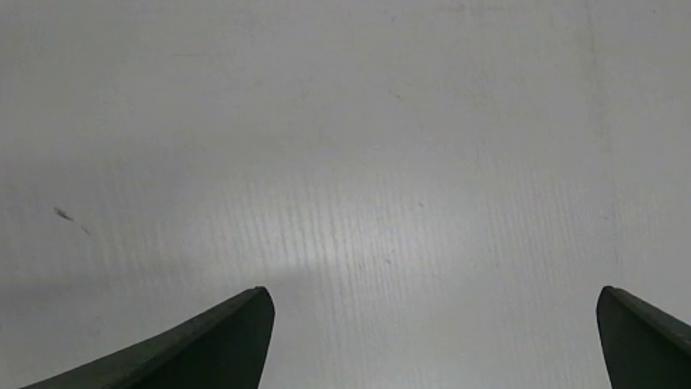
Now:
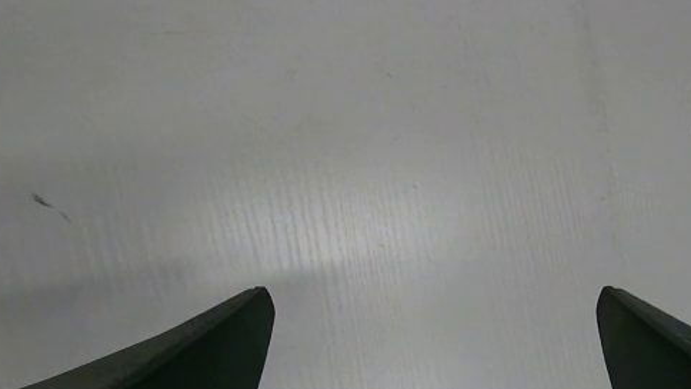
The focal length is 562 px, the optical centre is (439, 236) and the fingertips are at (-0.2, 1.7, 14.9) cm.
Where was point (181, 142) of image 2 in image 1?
[192, 153]
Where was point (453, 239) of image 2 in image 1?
[458, 255]
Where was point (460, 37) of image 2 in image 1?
[468, 61]
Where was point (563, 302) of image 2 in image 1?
[565, 316]
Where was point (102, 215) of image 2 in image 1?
[110, 217]
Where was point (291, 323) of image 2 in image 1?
[296, 331]
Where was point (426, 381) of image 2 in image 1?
out of view
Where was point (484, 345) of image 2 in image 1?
[487, 358]
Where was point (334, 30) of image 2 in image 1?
[346, 53]
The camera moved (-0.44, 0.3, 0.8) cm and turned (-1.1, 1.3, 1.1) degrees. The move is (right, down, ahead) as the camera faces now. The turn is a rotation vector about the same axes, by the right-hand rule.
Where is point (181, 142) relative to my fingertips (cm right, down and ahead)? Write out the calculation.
In image 1: (192, 153)
Lens distortion: small
With the camera's turn undone = (192, 153) rotated by (1.1, -1.3, -1.1) degrees = (174, 146)
Disparity in x = 174 - 181 = -7 px, too small to triangulate
Estimated depth ≈ 24.4 cm
Right of the camera = (x - centre x) × depth / focal length = (181 - 439) × 24.4 / 562 = -11.2 cm
Down from the camera = (y - centre y) × depth / focal length = (142 - 236) × 24.4 / 562 = -4.1 cm
From the fingertips = (right, down, depth) - fingertips = (-11.2, -4.1, 24.4) - (-0.2, 1.7, 14.9) = (-11.0, -5.8, 9.5) cm
If I closed now, would that point be between the fingertips? no
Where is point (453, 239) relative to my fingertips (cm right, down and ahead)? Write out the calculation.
In image 1: (458, 255)
Lens distortion: small
With the camera's turn undone = (458, 255) rotated by (1.1, -1.3, -1.1) degrees = (445, 244)
Disparity in x = 445 - 453 = -8 px, too small to triangulate
Estimated depth ≈ 30.3 cm
Right of the camera = (x - centre x) × depth / focal length = (453 - 439) × 30.3 / 562 = 0.8 cm
Down from the camera = (y - centre y) × depth / focal length = (239 - 236) × 30.3 / 562 = 0.2 cm
From the fingertips = (right, down, depth) - fingertips = (0.8, 0.2, 30.3) - (-0.2, 1.7, 14.9) = (1.0, -1.5, 15.4) cm
If I closed now, would that point be between the fingertips? no
